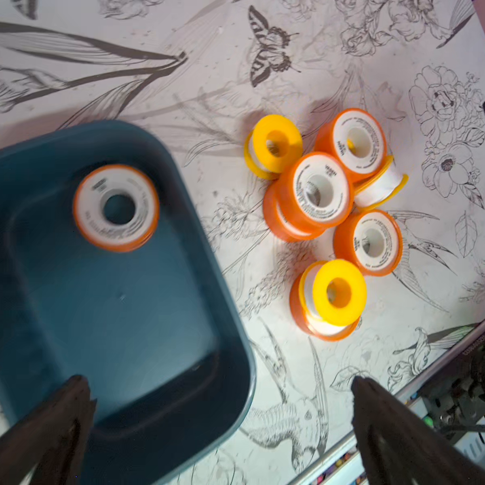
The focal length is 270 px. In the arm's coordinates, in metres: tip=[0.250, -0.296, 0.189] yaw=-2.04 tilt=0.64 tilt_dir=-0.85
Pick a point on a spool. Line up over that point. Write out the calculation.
Spool: pixel (121, 184)
Where the gripper would land: (175, 316)
Error right in the image ≈ -0.052 m
Error up in the image ≈ 0.111 m
Image right, in the arm's axes = (cos(yaw), sin(yaw)) = (cos(-2.04), sin(-2.04)) = (-0.452, -0.892)
Image up, in the arm's axes = (-sin(yaw), cos(yaw)) = (0.892, -0.452)
Move = error right × image right + error up × image up = -0.052 × (-0.452, -0.892) + 0.111 × (0.892, -0.452) = (0.123, -0.004) m
New position = tip + move = (0.250, -0.296) + (0.123, -0.004) = (0.373, -0.300) m
Distance to move = √(0.123² + (-0.004)²) = 0.123 m
Lined up already (within 0.02 m)? 0.123 ≥ 0.02, so no
